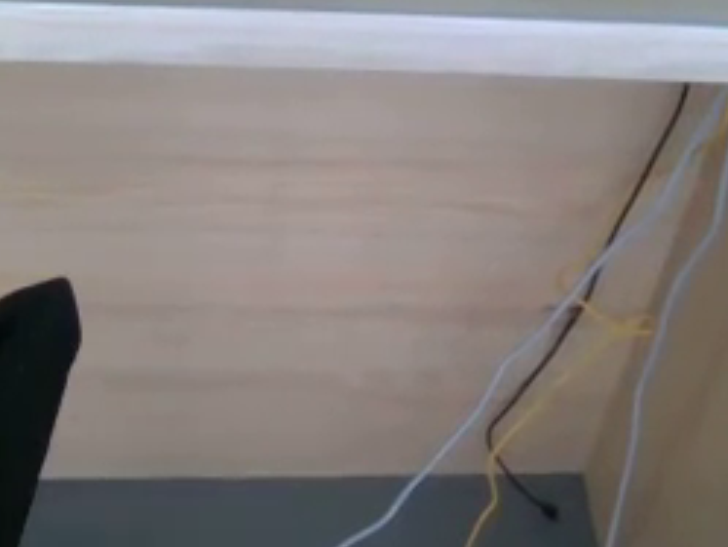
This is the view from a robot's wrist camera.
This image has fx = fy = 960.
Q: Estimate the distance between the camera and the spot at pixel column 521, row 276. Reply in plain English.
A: Relative to the camera, the spot at pixel column 521, row 276 sits at a depth of 102.3 centimeters.
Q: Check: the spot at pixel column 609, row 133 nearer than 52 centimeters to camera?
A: no
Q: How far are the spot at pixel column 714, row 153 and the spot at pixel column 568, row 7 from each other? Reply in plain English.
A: Going straight from the spot at pixel column 714, row 153 to the spot at pixel column 568, row 7 covers 66.4 centimeters.
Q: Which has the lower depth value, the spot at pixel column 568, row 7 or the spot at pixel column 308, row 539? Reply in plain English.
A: Looking at the spot at pixel column 568, row 7 and the spot at pixel column 308, row 539, the camera sits closer to the spot at pixel column 568, row 7.
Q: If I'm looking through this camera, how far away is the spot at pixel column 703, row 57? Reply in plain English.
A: In this image, the depth of the spot at pixel column 703, row 57 is roughly 27.5 centimeters.
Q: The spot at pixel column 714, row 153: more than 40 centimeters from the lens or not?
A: yes
